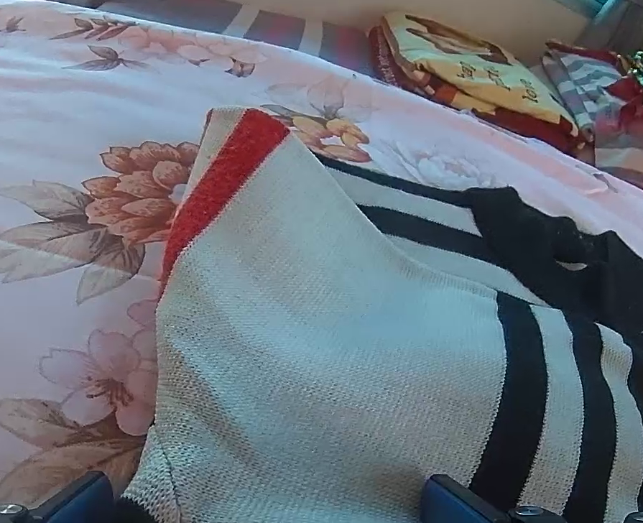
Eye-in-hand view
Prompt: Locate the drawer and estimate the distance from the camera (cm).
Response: Can't see any drawer.

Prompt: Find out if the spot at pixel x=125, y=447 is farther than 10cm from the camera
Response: Yep.

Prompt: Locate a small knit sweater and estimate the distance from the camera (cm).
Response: x=305, y=358, 16.6cm

